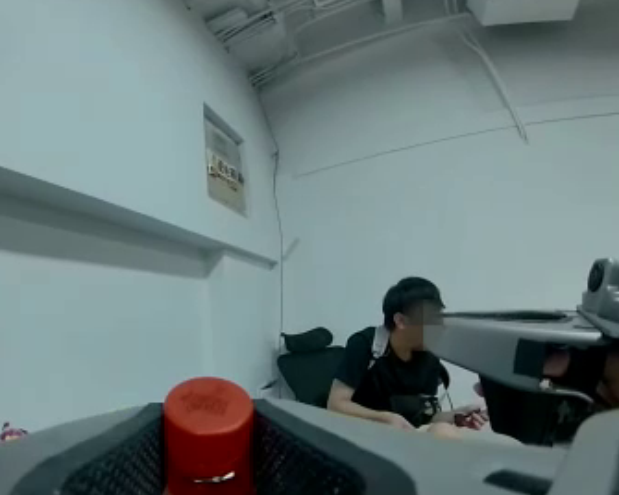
(1) The bottle at (206, 482) closer than 0.05 meters to the lens? Yes or no?
Solution: No
(2) Okay, how far behind the point at (176, 303) does the point at (268, 13) sit in metres? Reply in plain English.
Solution: Looks like 0.59 meters.
(3) What's the 3D distance the point at (200, 274) to the bottle at (206, 482) in metres? Reply in plain English.
Solution: I get 1.35 meters.
(4) Out of the point at (331, 135) and the point at (200, 274), which is closer in? Reply in plain English.
Solution: It looks like the point at (200, 274) is nearer.
(5) Camera-wise, the point at (237, 167) or the point at (372, 440), which is closer? Reply in plain English.
Solution: The point at (372, 440) is in front.
(6) For this image, determine the depth of the point at (283, 141). In metres, please. Reply in plain English.
Solution: Estimated at 2.27 meters.
